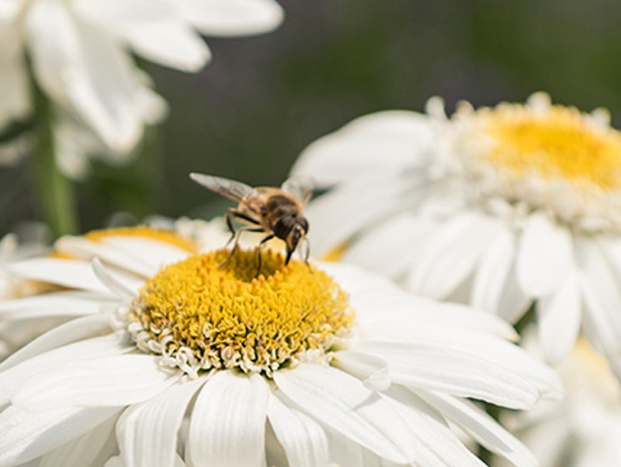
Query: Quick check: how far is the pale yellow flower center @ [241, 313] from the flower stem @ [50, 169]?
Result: They're about 7.9 centimetres apart.
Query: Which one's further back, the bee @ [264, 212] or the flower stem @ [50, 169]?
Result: The flower stem, it's more distant.
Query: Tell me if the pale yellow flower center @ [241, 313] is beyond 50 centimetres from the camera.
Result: No
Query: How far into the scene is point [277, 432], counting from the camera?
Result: Depth: 22.3 centimetres.
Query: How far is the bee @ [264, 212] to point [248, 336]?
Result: About 2.5 centimetres, straight-line.
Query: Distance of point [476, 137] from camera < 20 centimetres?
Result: No
